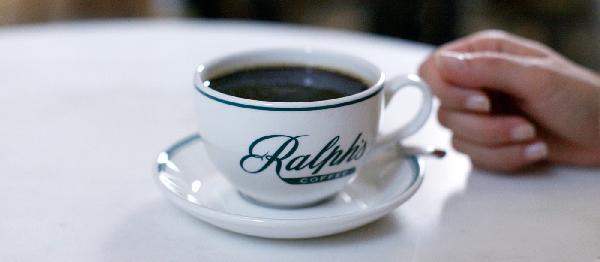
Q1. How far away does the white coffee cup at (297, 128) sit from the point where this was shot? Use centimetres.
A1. 39.7

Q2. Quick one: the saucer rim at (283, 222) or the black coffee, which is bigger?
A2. saucer rim

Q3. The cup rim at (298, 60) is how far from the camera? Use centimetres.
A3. 47.9

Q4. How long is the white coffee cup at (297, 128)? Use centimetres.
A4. 11.8

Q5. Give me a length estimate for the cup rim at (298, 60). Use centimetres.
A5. 10.7

